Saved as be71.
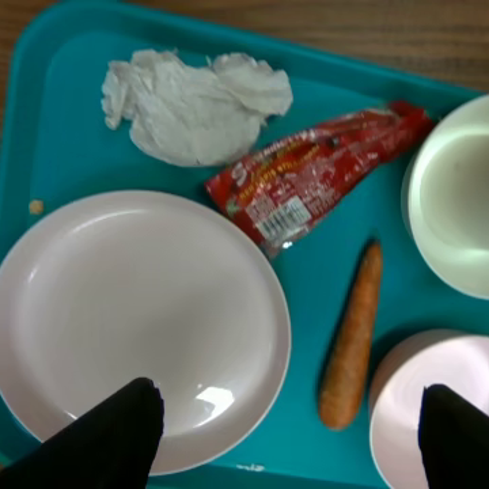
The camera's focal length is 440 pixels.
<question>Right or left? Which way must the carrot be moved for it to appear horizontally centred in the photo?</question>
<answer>Left</answer>
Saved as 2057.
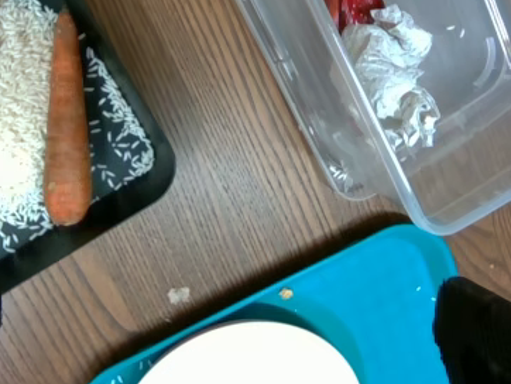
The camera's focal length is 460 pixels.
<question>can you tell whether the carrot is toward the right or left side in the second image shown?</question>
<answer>Left</answer>
